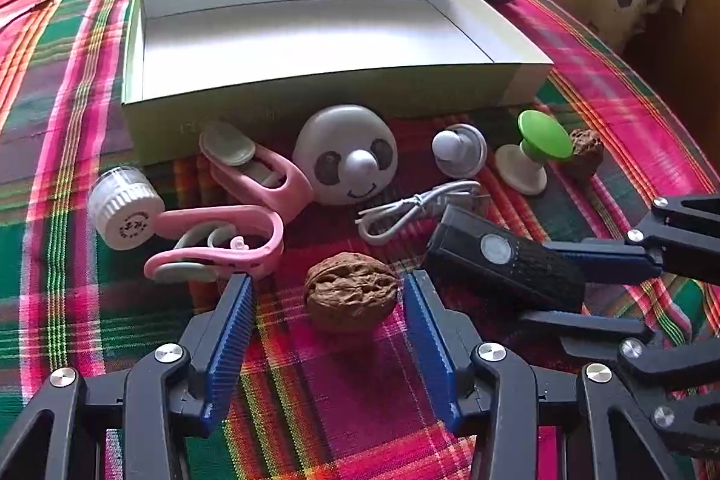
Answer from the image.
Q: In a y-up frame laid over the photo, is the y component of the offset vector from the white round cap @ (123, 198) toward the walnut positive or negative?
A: negative
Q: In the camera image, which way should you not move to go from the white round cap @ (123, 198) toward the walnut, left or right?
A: left
